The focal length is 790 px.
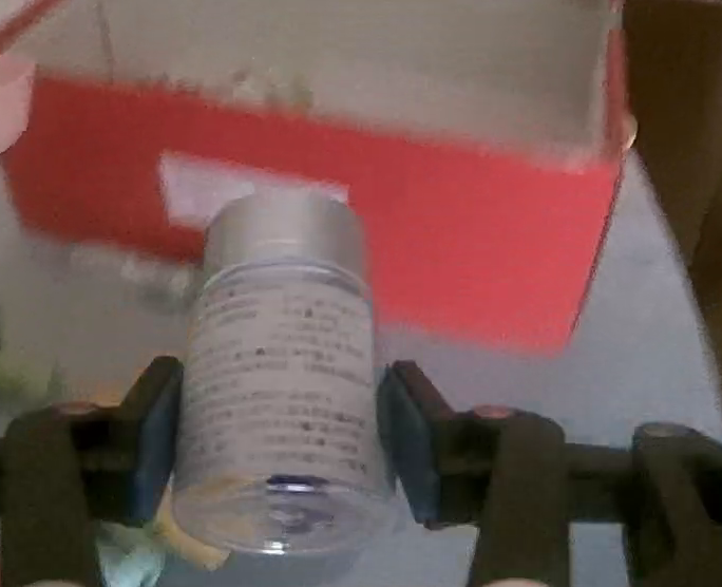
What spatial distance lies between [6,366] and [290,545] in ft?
0.69

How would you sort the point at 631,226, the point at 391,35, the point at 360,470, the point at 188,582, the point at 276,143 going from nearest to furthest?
the point at 360,470 → the point at 188,582 → the point at 276,143 → the point at 631,226 → the point at 391,35

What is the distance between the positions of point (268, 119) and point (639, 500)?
20.4cm

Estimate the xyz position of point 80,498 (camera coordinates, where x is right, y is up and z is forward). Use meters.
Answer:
(-0.031, -0.024, 0.082)

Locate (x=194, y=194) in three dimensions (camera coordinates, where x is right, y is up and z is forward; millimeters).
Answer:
(-67, 39, 309)

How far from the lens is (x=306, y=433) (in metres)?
0.12

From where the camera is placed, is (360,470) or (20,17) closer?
(360,470)

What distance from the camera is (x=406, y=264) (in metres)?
0.30

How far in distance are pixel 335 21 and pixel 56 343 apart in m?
0.26

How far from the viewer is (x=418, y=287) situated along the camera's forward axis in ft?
1.02

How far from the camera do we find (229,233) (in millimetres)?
152

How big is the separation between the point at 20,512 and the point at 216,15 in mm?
447

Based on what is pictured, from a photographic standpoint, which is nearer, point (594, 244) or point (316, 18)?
point (594, 244)

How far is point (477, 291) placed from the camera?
30.4 cm

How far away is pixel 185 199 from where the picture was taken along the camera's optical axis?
0.31m

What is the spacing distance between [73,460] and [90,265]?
0.891ft

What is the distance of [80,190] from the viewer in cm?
32.9

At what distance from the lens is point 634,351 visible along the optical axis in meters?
0.33

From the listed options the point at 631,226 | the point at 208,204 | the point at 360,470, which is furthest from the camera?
the point at 631,226

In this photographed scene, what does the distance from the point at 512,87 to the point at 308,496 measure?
37.7cm

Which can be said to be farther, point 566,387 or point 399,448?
point 566,387

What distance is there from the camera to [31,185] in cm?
34.0

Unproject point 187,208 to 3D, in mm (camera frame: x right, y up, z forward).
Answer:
(-71, 34, 316)
